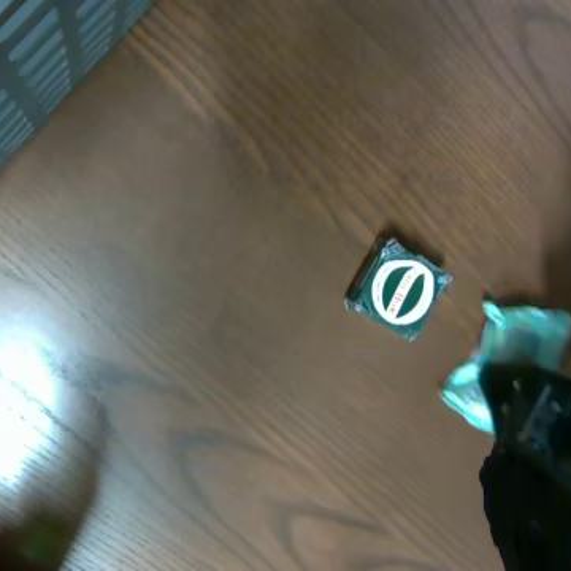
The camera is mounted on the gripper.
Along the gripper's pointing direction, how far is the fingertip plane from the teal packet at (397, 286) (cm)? 30.0 cm more.
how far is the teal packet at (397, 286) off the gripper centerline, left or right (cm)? Around 13.4 cm to the right.
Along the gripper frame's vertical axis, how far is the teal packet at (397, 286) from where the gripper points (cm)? It's 10.9 cm down.
